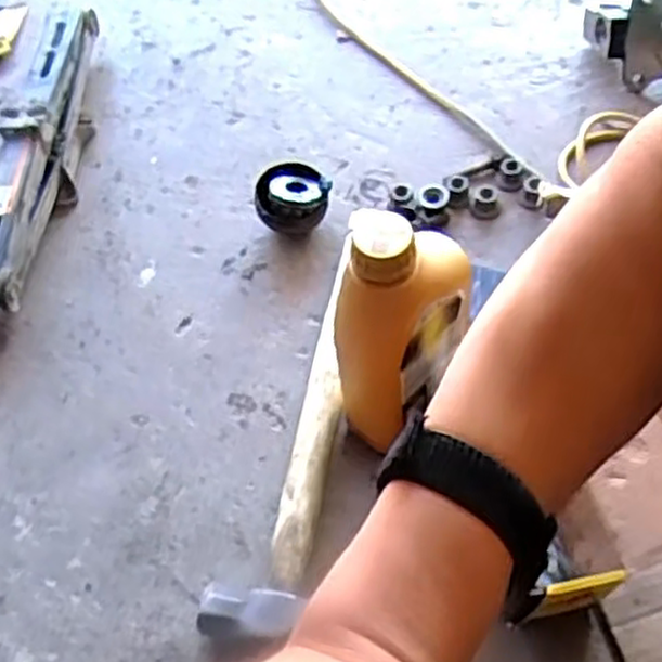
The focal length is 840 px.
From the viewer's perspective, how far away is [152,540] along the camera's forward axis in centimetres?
67.2

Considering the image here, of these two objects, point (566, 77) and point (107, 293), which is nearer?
point (107, 293)

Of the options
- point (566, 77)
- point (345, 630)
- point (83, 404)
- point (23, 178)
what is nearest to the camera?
point (345, 630)

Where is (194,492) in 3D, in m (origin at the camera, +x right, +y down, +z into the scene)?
(-0.111, 0.131, 0.687)

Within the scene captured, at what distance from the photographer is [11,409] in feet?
2.451

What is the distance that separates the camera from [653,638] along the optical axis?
58.5 centimetres

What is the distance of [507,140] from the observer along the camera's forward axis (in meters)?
0.865

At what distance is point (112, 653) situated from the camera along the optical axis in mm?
629

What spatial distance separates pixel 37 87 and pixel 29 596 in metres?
0.521

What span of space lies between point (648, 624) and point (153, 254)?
1.779 feet

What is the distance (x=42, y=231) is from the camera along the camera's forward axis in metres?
0.827

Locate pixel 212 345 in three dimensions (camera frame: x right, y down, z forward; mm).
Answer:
(-107, 13, 765)

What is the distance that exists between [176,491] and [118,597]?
3.55 inches

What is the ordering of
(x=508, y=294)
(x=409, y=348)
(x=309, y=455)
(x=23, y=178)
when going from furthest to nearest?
(x=23, y=178) > (x=309, y=455) > (x=409, y=348) > (x=508, y=294)

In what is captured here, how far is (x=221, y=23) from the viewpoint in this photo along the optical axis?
1.007m

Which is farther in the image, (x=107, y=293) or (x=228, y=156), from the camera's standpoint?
(x=228, y=156)

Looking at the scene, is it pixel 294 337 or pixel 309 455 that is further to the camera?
pixel 294 337

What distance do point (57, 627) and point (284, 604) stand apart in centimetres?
18.0

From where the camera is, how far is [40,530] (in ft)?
2.256

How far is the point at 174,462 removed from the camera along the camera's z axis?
27.70 inches

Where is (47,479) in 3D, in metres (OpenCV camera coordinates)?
(-0.237, 0.124, 0.711)

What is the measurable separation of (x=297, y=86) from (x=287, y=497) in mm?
496

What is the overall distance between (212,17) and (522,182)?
452mm
